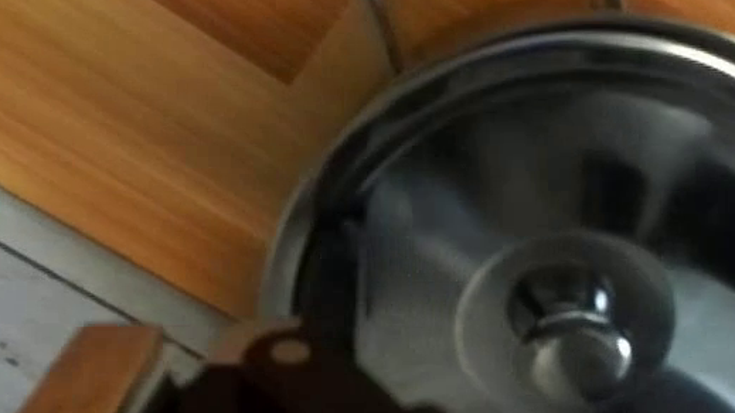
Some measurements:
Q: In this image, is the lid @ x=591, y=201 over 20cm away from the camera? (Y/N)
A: N.
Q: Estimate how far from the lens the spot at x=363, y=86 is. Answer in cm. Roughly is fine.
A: 20cm.
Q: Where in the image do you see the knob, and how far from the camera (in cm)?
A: x=579, y=357, 17cm
